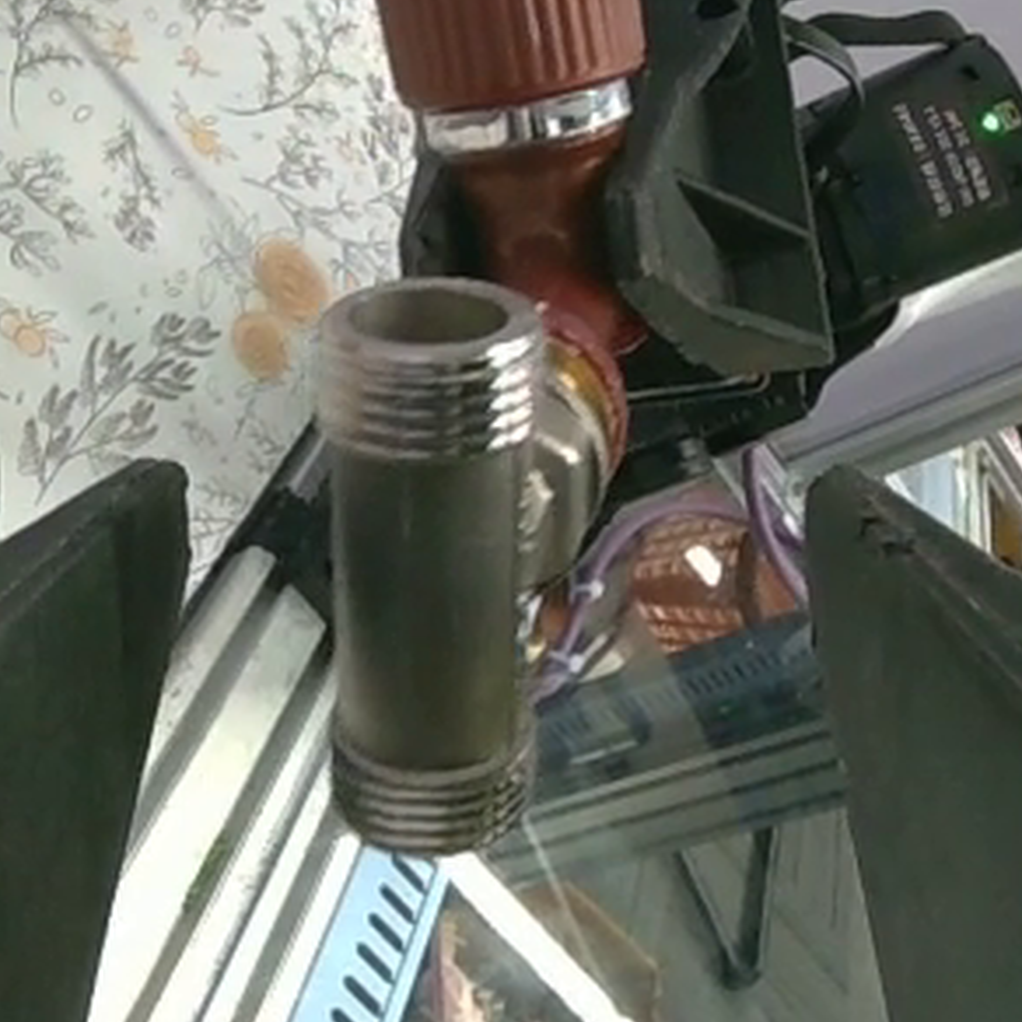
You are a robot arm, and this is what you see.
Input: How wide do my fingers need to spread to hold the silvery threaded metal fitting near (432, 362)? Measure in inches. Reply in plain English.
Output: Somewhere near 0.7 inches.
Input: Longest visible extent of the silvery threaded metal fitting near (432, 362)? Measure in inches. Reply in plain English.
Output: 2.1 inches, roughly.
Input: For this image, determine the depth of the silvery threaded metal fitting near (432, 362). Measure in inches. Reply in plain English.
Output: The camera is 4.4 inches from the silvery threaded metal fitting near (432, 362).
